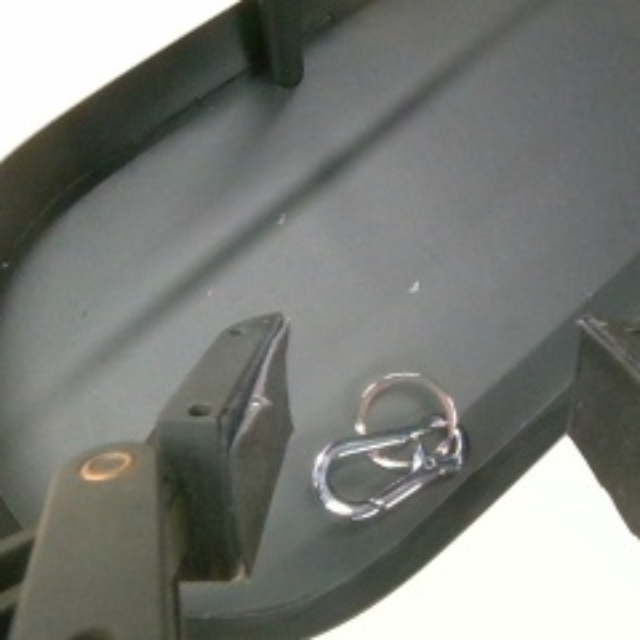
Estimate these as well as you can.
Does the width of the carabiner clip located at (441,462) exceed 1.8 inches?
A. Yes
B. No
B. No
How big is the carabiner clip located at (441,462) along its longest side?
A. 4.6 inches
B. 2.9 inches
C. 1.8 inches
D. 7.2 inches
C. 1.8 inches
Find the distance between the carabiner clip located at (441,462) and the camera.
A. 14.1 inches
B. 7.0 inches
B. 7.0 inches
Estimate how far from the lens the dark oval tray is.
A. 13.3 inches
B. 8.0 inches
B. 8.0 inches
